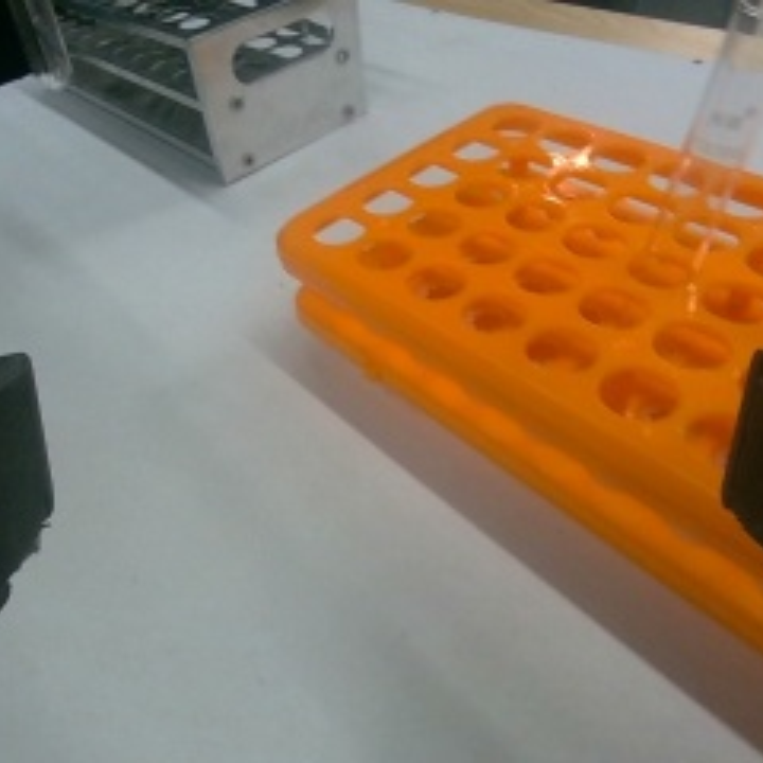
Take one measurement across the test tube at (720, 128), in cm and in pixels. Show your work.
Actual size ≈ 1.4 cm
Opposite edges: (694, 119), (754, 140)
Apparent size = √((754 − 694)² + (140 − 119)²) = 64 px
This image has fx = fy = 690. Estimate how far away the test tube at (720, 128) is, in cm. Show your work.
Distance = focal length × actual size / apparent size = 690 × 1.4 / 64 = 15.1 cm
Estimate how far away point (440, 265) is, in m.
0.21
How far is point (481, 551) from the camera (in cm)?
19.5
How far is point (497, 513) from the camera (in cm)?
20.3
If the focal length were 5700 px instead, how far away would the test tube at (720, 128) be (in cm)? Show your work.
Distance = focal length × actual size / apparent size = 5700 × 1.4 / 64 = 124.7 cm
